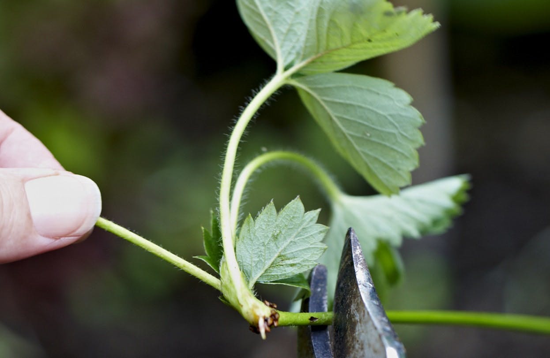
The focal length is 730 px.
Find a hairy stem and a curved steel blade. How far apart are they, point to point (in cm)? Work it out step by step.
Hairy stem: at (226, 226), depth ~ 13.0 cm
Curved steel blade: at (360, 310), depth ~ 12.0 cm
Difference in the image plane ~ 2.6 cm
Depth difference = 13.0 - 12.0 = 1.0 cm
Distance = sqrt(difference in the image plane**2 + depth difference**2) = sqrt(2.6**2 + 1.0**2) = 2.8 cm
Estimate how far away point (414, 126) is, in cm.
15.4
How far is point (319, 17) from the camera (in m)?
0.147
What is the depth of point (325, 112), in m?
0.161
